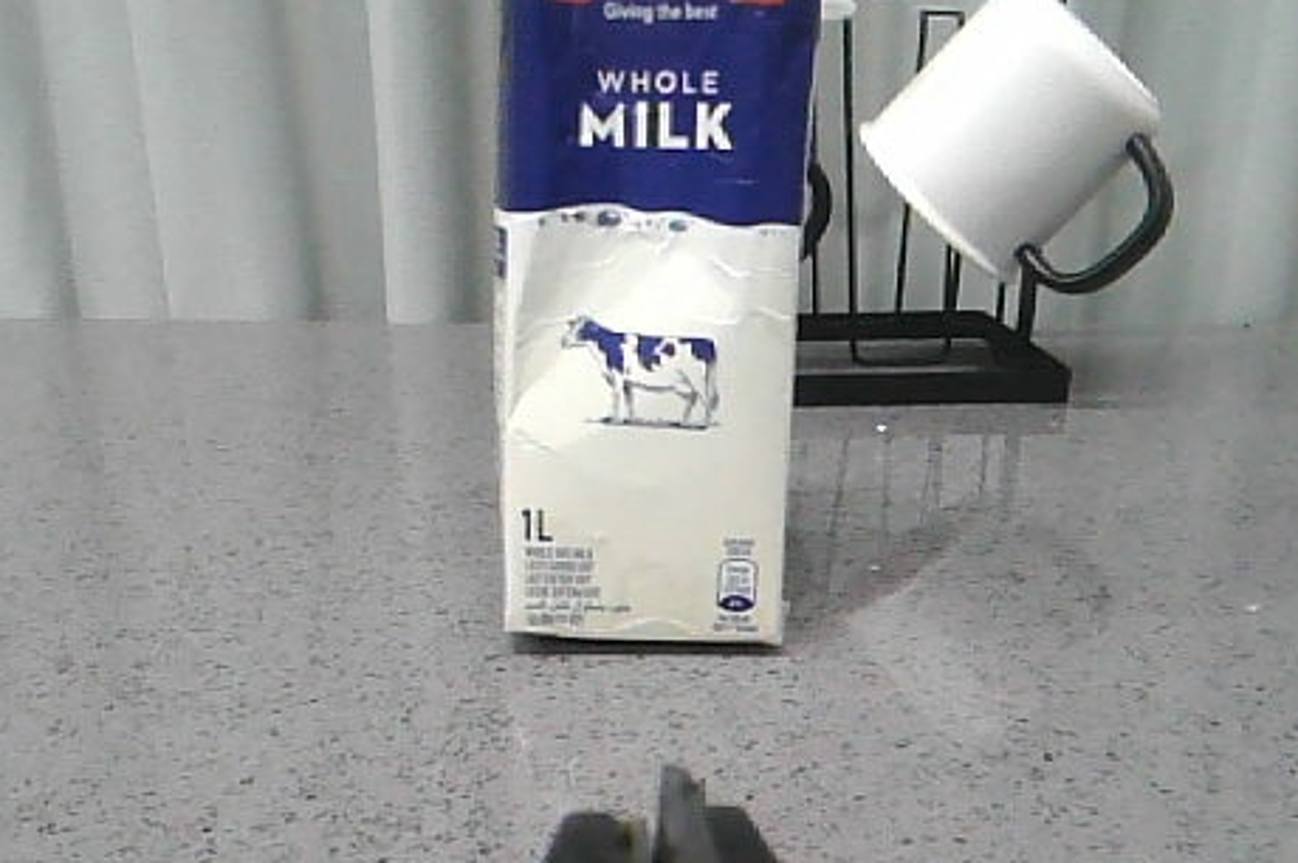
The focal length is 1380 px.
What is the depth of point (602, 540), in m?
0.352
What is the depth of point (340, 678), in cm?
35.7
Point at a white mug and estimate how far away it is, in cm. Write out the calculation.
Location: (1025, 114)
Opposite edges: (938, 56), (1139, 257)
Size in the image = √((1139 - 938)² + (257 - 56)²) = 284 px
Actual size ≈ 11.1 cm
Depth = focal length × actual size / size in the image = 1380 × 11.1 / 284 = 53.9 cm
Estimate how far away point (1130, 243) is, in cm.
54.1
